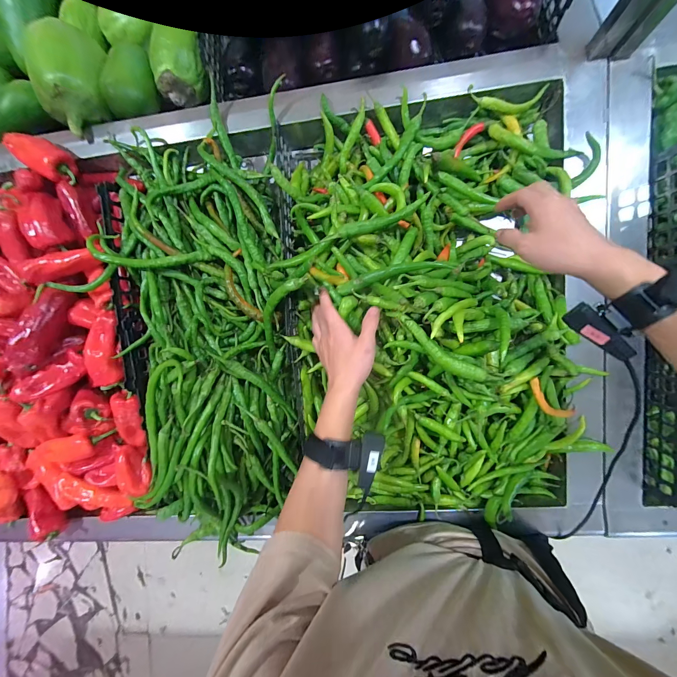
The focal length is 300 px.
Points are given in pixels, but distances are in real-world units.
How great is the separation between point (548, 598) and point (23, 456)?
94.7 cm

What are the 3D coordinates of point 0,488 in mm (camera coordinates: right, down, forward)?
(-659, 293, 579)

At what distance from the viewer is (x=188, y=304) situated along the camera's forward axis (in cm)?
52.8

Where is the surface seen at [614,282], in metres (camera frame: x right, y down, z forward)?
(0.269, -0.055, 0.290)

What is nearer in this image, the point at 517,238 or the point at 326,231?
the point at 517,238

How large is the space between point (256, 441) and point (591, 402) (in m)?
0.60

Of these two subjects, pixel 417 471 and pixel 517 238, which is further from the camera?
pixel 417 471

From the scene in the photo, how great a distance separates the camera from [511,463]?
534 millimetres

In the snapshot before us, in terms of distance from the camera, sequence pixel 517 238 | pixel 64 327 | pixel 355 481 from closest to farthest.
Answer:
pixel 517 238 < pixel 355 481 < pixel 64 327

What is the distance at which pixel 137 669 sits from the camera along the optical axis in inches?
54.60

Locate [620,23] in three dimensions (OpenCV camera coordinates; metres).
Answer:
(0.390, -0.435, 0.410)

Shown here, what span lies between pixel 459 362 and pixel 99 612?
207.0 centimetres

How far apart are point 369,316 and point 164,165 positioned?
44.6 cm

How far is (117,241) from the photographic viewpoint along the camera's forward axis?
50.8 centimetres

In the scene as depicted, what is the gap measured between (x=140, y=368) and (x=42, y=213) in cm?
30.4

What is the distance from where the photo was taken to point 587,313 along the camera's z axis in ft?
1.06

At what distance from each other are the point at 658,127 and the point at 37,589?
2.69 m

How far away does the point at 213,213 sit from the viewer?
0.55 metres

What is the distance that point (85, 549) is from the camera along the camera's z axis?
4.663ft

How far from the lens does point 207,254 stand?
1.667 ft

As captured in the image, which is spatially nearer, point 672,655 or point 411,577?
point 411,577

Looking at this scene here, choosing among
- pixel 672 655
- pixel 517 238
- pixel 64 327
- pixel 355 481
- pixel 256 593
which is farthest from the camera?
pixel 672 655

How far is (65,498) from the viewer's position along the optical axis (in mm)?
579
